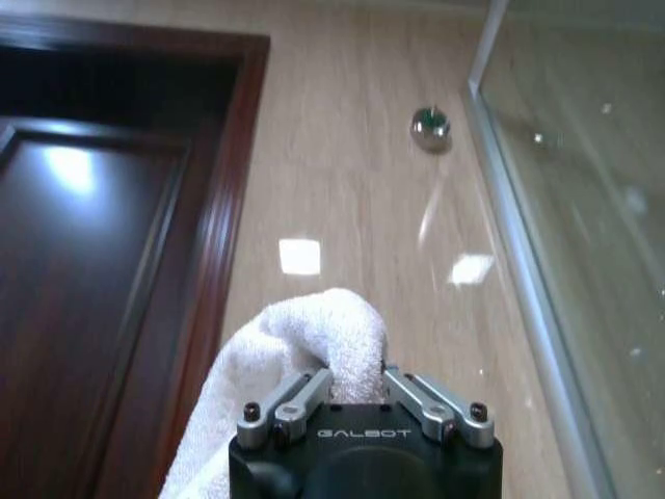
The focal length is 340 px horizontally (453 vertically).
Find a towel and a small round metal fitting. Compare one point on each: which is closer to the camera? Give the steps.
Towel: at (322, 344), depth ≈ 19.3 cm
Small round metal fitting: at (429, 125), depth ≈ 75.2 cm
Comparison: 19.3 < 75.2
Closer: towel
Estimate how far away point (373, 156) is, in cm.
73.1
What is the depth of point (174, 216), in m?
0.736
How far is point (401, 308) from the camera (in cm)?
58.0
